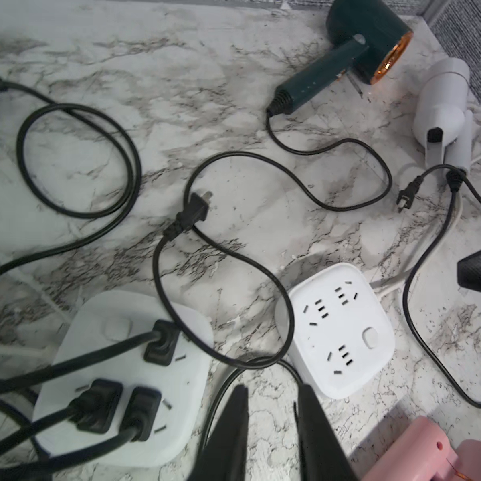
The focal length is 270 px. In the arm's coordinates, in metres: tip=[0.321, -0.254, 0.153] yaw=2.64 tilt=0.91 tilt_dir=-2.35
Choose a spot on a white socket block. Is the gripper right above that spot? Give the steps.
White socket block: pixel (344, 343)
Spot straight below the gripper: (211, 379)
Gap right in the picture ≈ 0.108 m
Gap up in the picture ≈ 0.026 m
Picture right, in the arm's axes = (cos(yaw), sin(yaw)) = (cos(2.64), sin(2.64)) = (-0.877, 0.481)
Picture up, in the arm's axes = (-sin(yaw), cos(yaw)) = (-0.481, -0.877)
Move = gap right × picture right + gap up × picture up = 0.108 × (-0.877, 0.481) + 0.026 × (-0.481, -0.877) = (-0.107, 0.029) m
Goal = tip + move = (0.321, -0.254) + (-0.107, 0.029) = (0.214, -0.225) m
Length of the move = √((-0.107)² + 0.029²) = 0.111 m
Lined up (within 0.02 m)? 0.111 ≥ 0.02, so no
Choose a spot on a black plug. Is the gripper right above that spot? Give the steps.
Black plug: pixel (194, 213)
Spot straight below the gripper: (211, 379)
Gap right in the picture ≈ -0.028 m
Gap up in the picture ≈ 0.125 m
Picture right, in the arm's axes = (cos(yaw), sin(yaw)) = (cos(2.64), sin(2.64)) = (-0.877, 0.481)
Picture up, in the arm's axes = (-sin(yaw), cos(yaw)) = (-0.481, -0.877)
Move = gap right × picture right + gap up × picture up = -0.028 × (-0.877, 0.481) + 0.125 × (-0.481, -0.877) = (-0.036, -0.123) m
Goal = tip + move = (0.321, -0.254) + (-0.036, -0.123) = (0.285, -0.377) m
Length of the move = √((-0.036)² + (-0.123)²) = 0.128 m
Lined up (within 0.02 m)? 0.128 ≥ 0.02, so no
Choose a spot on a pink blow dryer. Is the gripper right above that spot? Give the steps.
Pink blow dryer: pixel (421, 458)
Spot straight below the gripper: (211, 379)
Gap right in the picture ≈ 0.172 m
Gap up in the picture ≈ -0.057 m
Picture right, in the arm's axes = (cos(yaw), sin(yaw)) = (cos(2.64), sin(2.64)) = (-0.877, 0.481)
Picture up, in the arm's axes = (-sin(yaw), cos(yaw)) = (-0.481, -0.877)
Move = gap right × picture right + gap up × picture up = 0.172 × (-0.877, 0.481) + (-0.057) × (-0.481, -0.877) = (-0.123, 0.133) m
Goal = tip + move = (0.321, -0.254) + (-0.123, 0.133) = (0.198, -0.121) m
Length of the move = √((-0.123)² + 0.133²) = 0.181 m
Lined up (within 0.02 m)? 0.181 ≥ 0.02, so no
